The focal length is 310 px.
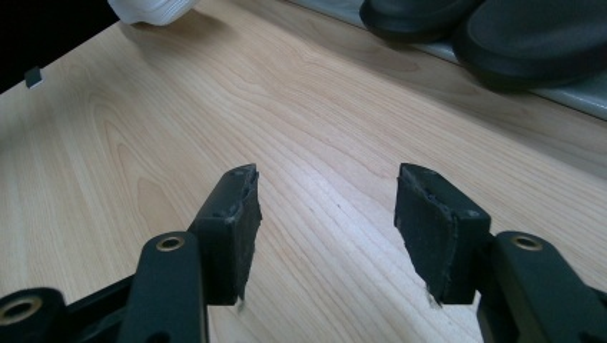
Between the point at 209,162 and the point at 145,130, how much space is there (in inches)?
3.61

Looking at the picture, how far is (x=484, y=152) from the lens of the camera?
7.54 inches

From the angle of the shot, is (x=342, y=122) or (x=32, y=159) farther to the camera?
(x=32, y=159)

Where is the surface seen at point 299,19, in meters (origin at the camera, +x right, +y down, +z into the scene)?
(-0.003, -0.162, 0.330)

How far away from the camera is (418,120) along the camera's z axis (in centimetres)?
21.7

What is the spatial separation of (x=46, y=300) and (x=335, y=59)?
0.872 ft

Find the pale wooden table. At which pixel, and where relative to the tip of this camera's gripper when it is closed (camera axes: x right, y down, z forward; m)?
(143, 129), offset (-0.159, -0.046, 0.180)

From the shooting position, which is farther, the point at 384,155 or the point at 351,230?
the point at 384,155

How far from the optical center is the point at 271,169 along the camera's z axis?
227 mm

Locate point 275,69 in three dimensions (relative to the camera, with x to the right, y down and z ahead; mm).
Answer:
(-25, -96, 291)

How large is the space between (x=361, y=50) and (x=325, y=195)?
0.481 ft

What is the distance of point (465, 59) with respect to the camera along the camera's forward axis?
0.643ft

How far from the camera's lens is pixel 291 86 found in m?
0.272

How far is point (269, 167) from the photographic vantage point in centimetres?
22.8

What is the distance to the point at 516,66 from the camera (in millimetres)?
180

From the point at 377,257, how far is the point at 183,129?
0.200 meters

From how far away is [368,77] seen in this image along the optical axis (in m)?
0.253

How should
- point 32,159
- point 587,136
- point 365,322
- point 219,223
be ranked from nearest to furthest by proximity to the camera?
point 219,223 < point 365,322 < point 587,136 < point 32,159
